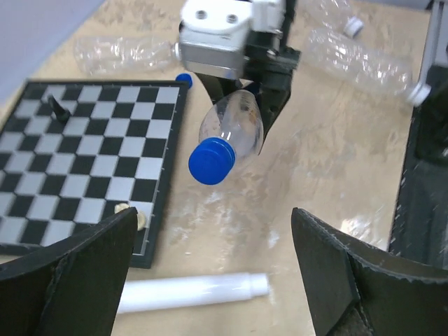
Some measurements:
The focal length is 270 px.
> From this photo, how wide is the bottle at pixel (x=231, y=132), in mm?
57
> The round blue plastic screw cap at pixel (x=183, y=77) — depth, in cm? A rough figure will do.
49
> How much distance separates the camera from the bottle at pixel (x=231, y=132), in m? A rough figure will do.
0.21
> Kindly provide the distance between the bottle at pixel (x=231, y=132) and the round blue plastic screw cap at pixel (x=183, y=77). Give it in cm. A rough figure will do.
32
